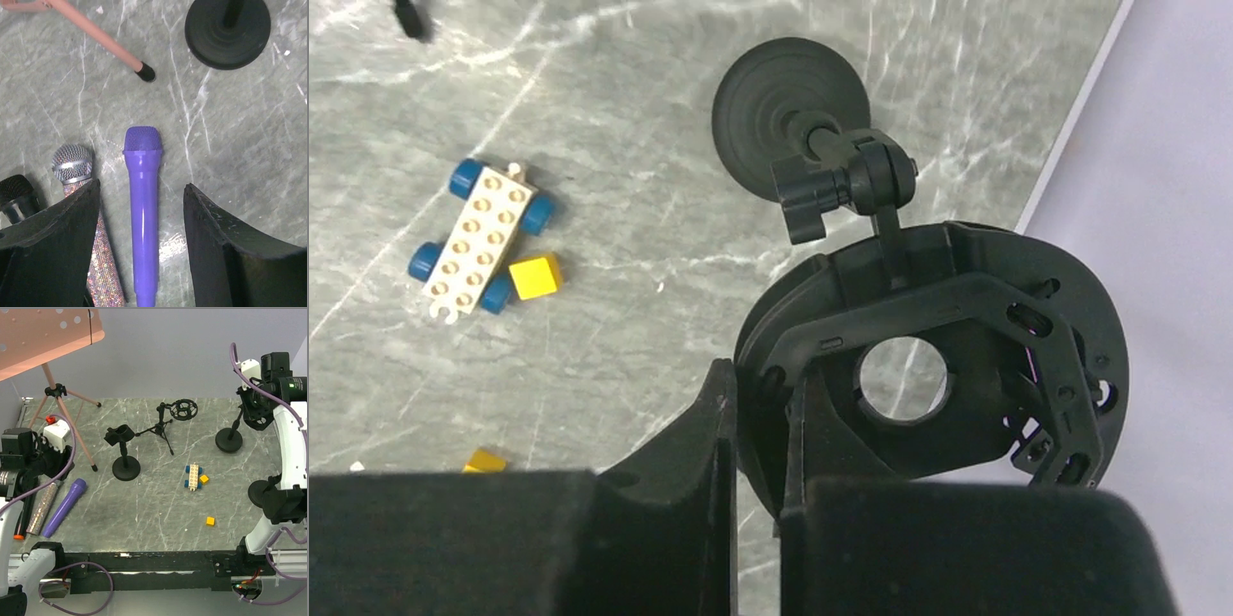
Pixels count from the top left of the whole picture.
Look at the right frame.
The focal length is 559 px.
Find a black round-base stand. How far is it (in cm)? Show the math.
Pixel: (791, 100)
Edges: (721, 160), (843, 58)
Size in the image = sqrt((843 - 721)**2 + (160 - 58)**2) = 159 px
Actual size ~ 11.3 cm
Depth = focal length * actual size / size in the image = 559 * 11.3 / 159 = 39.7 cm
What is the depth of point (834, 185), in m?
0.137
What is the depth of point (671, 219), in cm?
41.7
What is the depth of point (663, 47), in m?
0.384
